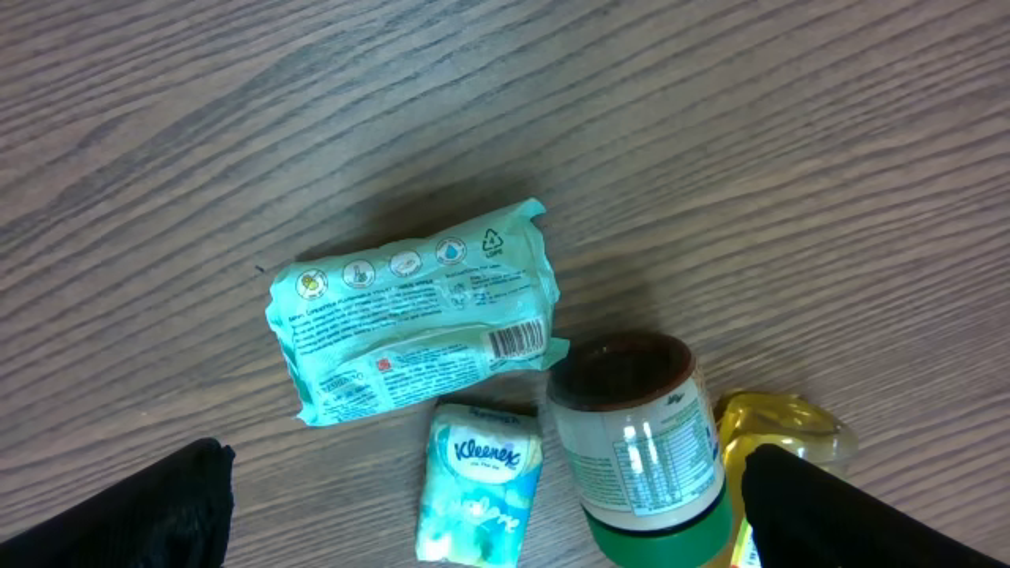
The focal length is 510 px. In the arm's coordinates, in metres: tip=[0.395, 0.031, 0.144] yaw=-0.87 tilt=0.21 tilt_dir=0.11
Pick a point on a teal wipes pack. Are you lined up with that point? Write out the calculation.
Teal wipes pack: at (485, 458)
Where the gripper would land: (467, 288)
Gap right in the image ~ 0.007 m
Gap up in the image ~ -0.078 m
Image right, in the arm's axes = (cos(yaw), sin(yaw)) = (cos(-0.87), sin(-0.87)) = (0.645, -0.764)
Image up, in the arm's axes = (-sin(yaw), cos(yaw)) = (0.764, 0.645)
Move = gap right * image right + gap up * image up = 0.007 * (0.645, -0.764) + (-0.078) * (0.764, 0.645) = (-0.055, -0.056) m
New position = tip + move = (0.395, 0.031) + (-0.055, -0.056) = (0.340, -0.025) m
Length of the move = sqrt((-0.055)**2 + (-0.056)**2) = 0.078 m
Lined up (within 0.02 m)? 0.078 >= 0.02, so no
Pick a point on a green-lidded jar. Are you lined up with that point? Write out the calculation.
Green-lidded jar: at (625, 388)
Where the gripper would land: (467, 288)
Gap right in the image ~ 0.061 m
Gap up in the image ~ -0.035 m
Image right, in the arm's axes = (cos(yaw), sin(yaw)) = (cos(-0.87), sin(-0.87)) = (0.645, -0.764)
Image up, in the arm's axes = (-sin(yaw), cos(yaw)) = (0.764, 0.645)
Move = gap right * image right + gap up * image up = 0.061 * (0.645, -0.764) + (-0.035) * (0.764, 0.645) = (0.013, -0.069) m
New position = tip + move = (0.395, 0.031) + (0.013, -0.069) = (0.408, -0.038) m
Length of the move = sqrt(0.013**2 + (-0.069)**2) = 0.070 m
Lined up (within 0.02 m)? 0.070 >= 0.02, so no
